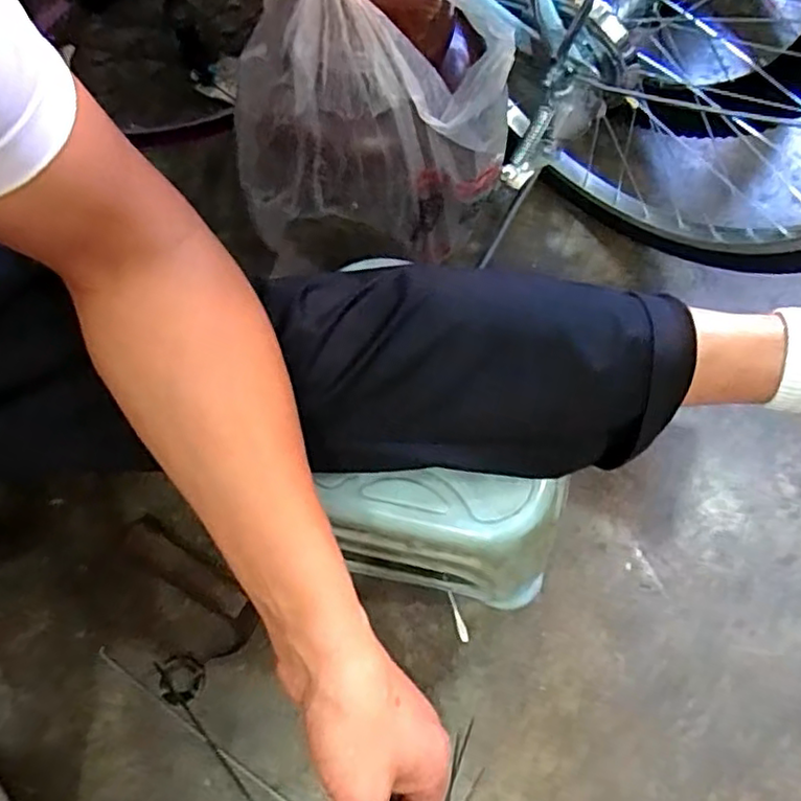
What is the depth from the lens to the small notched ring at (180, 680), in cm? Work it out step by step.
Edges: (182, 654), (182, 707)
Physical span across the view ≈ 5.0 cm
Span in the image = 707 − 654 = 53 px
Focal length ≈ 670 px
Depth = focal length × physical span ÷ span in the image = 670 × 5.0 ÷ 53 = 63.2 cm
